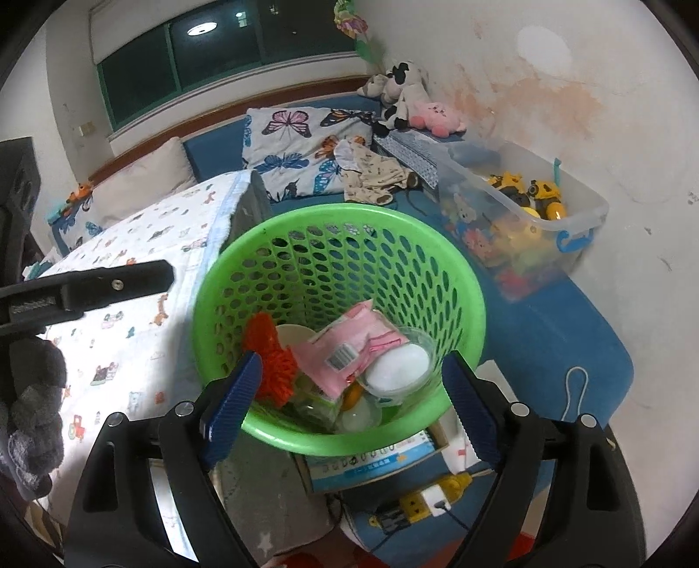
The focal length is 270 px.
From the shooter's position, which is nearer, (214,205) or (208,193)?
(214,205)

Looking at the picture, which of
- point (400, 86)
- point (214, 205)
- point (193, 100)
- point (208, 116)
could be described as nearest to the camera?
point (214, 205)

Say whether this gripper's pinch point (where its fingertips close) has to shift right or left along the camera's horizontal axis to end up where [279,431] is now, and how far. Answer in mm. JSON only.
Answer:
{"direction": "left", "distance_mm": 48}

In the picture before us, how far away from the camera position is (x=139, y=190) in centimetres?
90.4

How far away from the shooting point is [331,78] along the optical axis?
4.619ft

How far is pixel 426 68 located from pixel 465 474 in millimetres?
1408

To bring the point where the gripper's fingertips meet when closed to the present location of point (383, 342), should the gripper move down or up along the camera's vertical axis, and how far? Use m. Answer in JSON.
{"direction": "down", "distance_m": 0.030}

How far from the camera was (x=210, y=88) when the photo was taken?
131.6 centimetres

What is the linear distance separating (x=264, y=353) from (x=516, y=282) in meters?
0.523

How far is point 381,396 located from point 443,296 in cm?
12.3

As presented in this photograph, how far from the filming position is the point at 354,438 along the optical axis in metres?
0.149

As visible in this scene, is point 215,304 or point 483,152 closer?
point 215,304

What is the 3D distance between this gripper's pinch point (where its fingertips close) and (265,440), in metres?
0.091

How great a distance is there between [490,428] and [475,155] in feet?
2.737

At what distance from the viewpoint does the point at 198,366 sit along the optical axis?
0.185 m

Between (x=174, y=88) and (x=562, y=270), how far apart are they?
245.3 cm

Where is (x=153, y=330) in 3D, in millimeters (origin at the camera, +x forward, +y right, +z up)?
(232, -215, -53)

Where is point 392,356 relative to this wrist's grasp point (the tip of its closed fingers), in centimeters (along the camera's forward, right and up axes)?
(16.2, 4.5, -4.7)

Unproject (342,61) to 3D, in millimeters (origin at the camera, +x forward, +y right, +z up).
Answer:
(1441, -64, 1566)

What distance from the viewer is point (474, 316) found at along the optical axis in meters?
0.207

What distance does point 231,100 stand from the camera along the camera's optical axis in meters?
1.420

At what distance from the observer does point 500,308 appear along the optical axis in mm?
544

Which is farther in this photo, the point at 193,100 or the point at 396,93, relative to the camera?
the point at 193,100

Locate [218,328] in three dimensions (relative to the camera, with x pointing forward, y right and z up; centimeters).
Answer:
(23.4, -12.8, -4.5)

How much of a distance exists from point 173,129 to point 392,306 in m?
1.618

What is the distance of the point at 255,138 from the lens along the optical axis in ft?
3.297

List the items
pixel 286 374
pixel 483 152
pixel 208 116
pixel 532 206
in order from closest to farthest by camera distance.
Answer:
pixel 286 374
pixel 532 206
pixel 483 152
pixel 208 116
